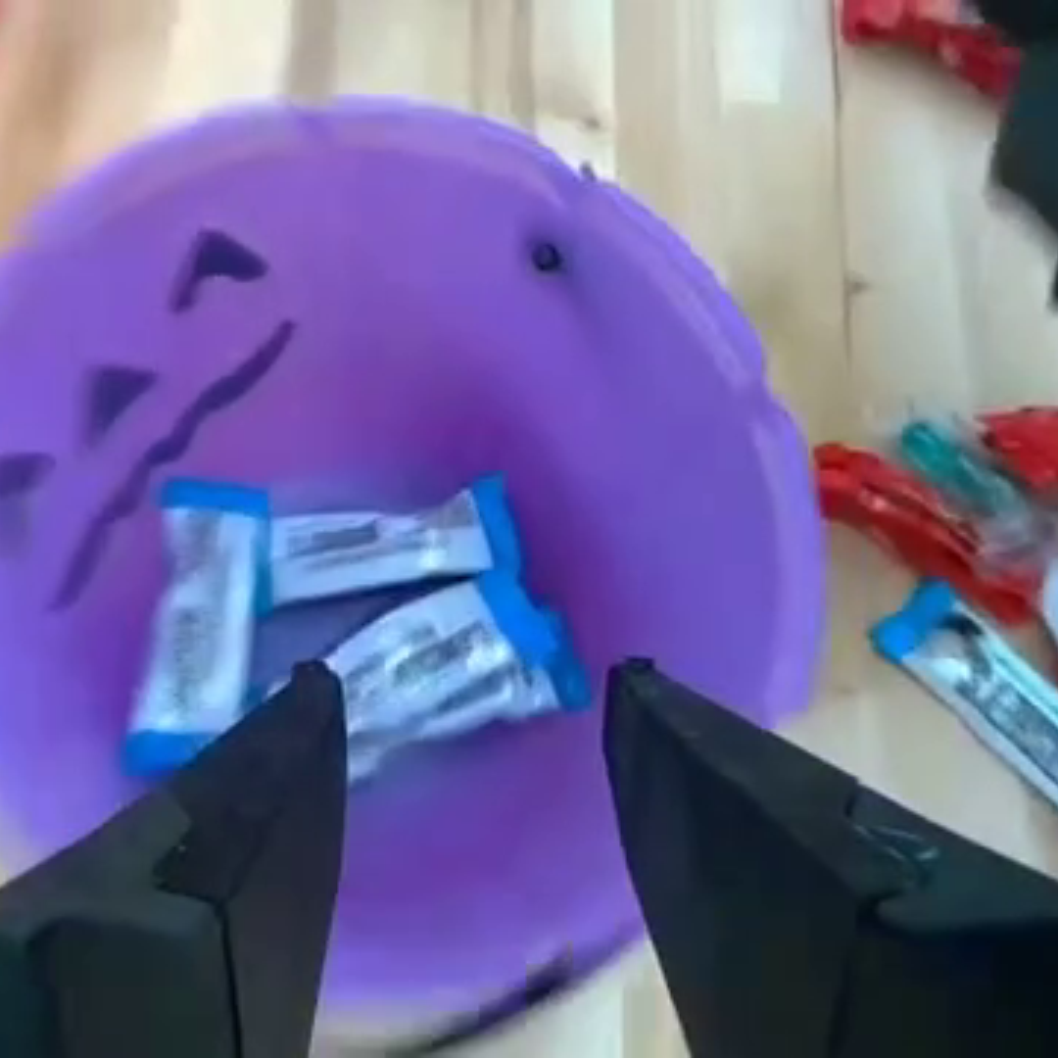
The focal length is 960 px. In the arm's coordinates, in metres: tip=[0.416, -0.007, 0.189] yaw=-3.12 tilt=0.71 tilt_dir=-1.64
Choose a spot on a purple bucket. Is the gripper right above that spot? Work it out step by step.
Purple bucket: at (330, 295)
Where the gripper would land: (383, 817)
Offset right in the image ≈ -0.019 m
Offset up in the image ≈ 0.130 m
Image right, in the arm's axes = (cos(yaw), sin(yaw)) = (cos(-3.12), sin(-3.12)) = (-1.000, -0.022)
Image up, in the arm's axes = (-sin(yaw), cos(yaw)) = (0.022, -1.000)
Move = offset right × image right + offset up × image up = -0.019 × (-1.000, -0.022) + 0.130 × (0.022, -1.000) = (0.022, -0.130) m
Target = tip + move = (0.416, -0.007) + (0.022, -0.130) = (0.438, -0.137) m
Distance to move = √(0.022² + (-0.130)²) = 0.132 m
Lined up (within 0.02 m)? 0.132 ≥ 0.02, so no
